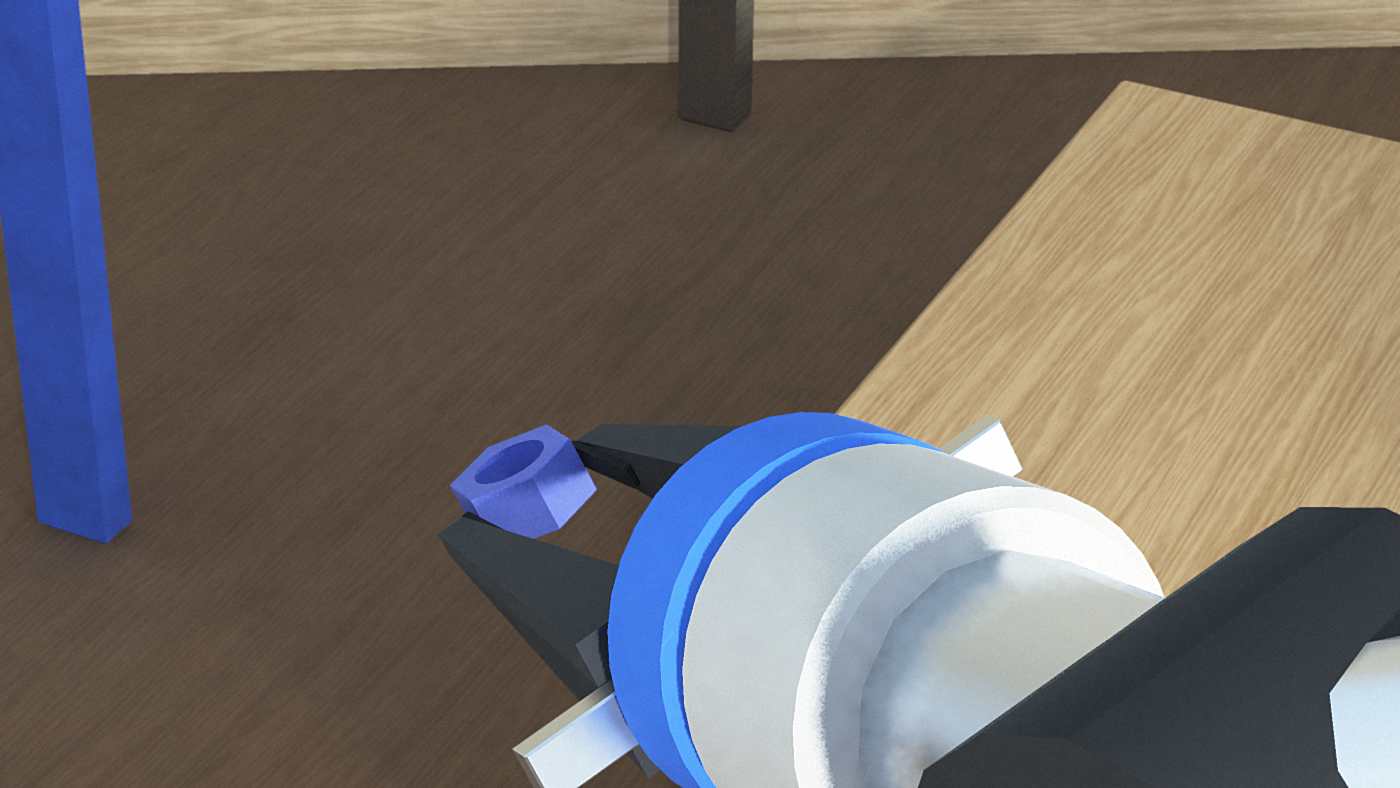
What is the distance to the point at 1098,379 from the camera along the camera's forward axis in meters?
1.667

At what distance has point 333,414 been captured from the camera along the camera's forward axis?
7.905 ft

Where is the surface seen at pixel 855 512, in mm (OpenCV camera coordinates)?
(26, 20, 531)

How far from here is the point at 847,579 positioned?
51.7 cm

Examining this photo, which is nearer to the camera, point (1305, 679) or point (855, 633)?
point (1305, 679)

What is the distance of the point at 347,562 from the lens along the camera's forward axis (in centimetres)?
224.9

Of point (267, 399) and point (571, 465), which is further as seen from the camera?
point (267, 399)

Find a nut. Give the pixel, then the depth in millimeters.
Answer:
(526, 483), 690 millimeters

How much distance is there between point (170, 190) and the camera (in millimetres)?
2697

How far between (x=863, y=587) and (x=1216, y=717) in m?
0.092

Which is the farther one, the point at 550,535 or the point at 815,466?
the point at 550,535

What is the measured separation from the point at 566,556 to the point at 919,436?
993mm

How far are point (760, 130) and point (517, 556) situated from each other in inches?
85.20

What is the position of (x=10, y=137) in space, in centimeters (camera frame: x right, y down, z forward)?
(-45.2, -16.8, 210.6)

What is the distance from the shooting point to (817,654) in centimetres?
51.5

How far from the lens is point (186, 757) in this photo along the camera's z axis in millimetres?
2067

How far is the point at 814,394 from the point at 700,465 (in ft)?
6.125

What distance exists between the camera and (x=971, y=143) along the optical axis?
2.783 metres
